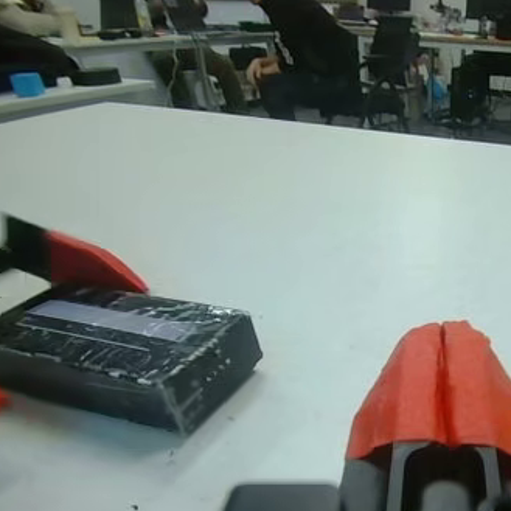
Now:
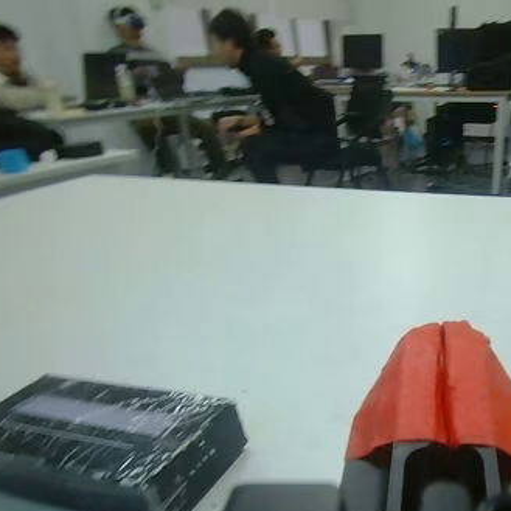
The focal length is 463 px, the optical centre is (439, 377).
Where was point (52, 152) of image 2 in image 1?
[67, 79]
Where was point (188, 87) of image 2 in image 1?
[207, 20]
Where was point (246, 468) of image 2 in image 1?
[260, 391]
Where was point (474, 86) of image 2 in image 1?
[504, 35]
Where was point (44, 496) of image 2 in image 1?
[60, 396]
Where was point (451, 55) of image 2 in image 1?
[482, 0]
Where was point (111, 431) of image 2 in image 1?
[127, 334]
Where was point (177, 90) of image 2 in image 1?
[196, 23]
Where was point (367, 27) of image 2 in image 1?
out of view
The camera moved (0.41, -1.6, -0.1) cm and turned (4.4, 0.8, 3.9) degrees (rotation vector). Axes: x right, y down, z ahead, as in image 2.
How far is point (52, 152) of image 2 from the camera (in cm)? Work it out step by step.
Same point in image 1: (67, 79)
Lens distortion: too large to triangulate
Estimated depth ~ 99.4 cm
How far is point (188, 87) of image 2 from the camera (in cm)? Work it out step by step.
Same point in image 1: (207, 20)
Lens distortion: small
Corrected for the turn = (207, 20) rotated by (-4.4, -0.8, -3.9) degrees = (190, 87)
Parallax in x = 190 - 188 = 2 px, too small to triangulate
Estimated depth ~ 303.7 cm
